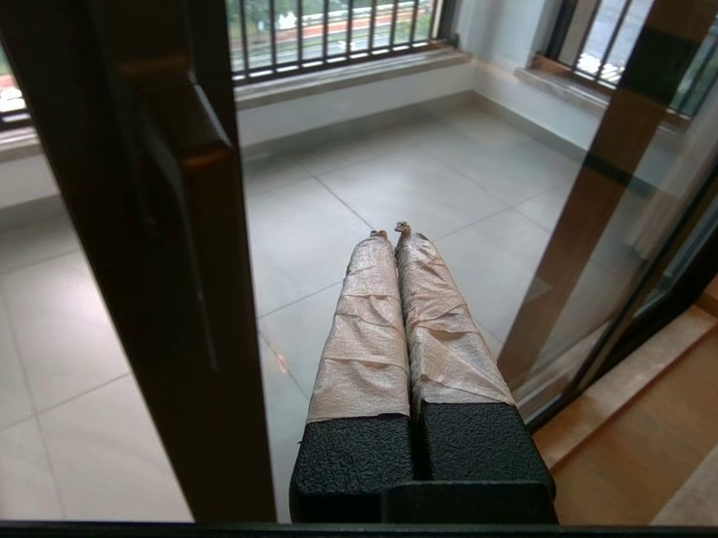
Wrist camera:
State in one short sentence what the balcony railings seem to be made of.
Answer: The railings seem to be made of dark-painted metal.
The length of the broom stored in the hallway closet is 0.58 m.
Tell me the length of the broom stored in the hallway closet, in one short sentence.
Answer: The broom is 0.58 m long.
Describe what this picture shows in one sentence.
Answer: A gripper with tape-wrapped fingers points toward a dark-framed glass door, with an empty, tiled balcony and dark railings beyond it.
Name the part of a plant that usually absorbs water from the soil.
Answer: The roots
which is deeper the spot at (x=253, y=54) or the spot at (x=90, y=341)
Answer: the spot at (x=253, y=54)
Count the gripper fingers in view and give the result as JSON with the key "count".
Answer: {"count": 2}
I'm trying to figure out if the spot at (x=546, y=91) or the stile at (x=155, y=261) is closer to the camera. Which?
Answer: the stile at (x=155, y=261)
